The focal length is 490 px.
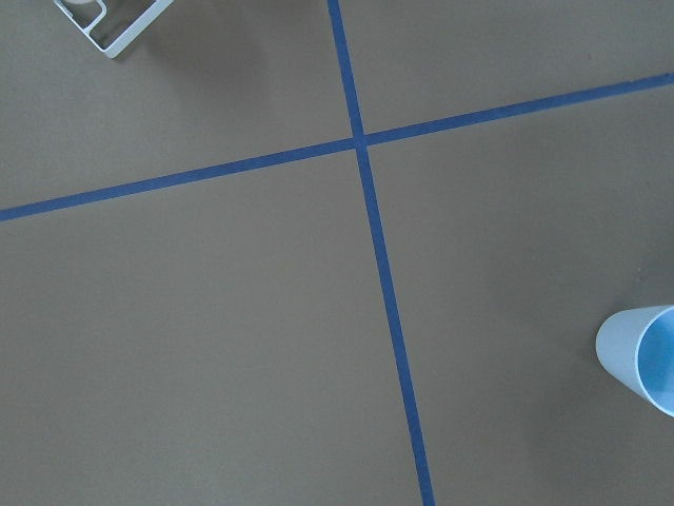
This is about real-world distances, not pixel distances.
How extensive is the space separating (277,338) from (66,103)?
0.286 meters

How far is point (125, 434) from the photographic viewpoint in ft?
1.406

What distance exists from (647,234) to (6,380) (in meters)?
0.569

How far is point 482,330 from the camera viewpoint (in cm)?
41.3

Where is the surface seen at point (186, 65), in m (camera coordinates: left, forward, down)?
(0.134, 0.437, -0.169)

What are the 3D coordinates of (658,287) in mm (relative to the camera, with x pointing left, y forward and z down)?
(-266, 405, 26)

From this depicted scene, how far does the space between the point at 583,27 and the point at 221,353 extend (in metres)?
0.418

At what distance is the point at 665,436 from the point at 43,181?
0.578 meters

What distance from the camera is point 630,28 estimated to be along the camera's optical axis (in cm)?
41.3

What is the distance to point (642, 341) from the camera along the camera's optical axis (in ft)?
1.315

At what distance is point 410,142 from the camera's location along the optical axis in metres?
0.422

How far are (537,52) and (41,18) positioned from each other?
44.6 cm

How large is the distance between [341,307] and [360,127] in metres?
0.157

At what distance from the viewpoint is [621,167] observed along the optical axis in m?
0.410

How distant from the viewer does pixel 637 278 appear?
1.333 feet

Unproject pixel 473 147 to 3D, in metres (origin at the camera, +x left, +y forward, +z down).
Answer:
(-0.116, 0.418, -0.093)

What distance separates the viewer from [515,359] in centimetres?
41.0

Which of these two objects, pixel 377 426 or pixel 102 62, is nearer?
pixel 377 426

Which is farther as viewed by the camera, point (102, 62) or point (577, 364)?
point (102, 62)

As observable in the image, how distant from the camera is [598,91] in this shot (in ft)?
1.356
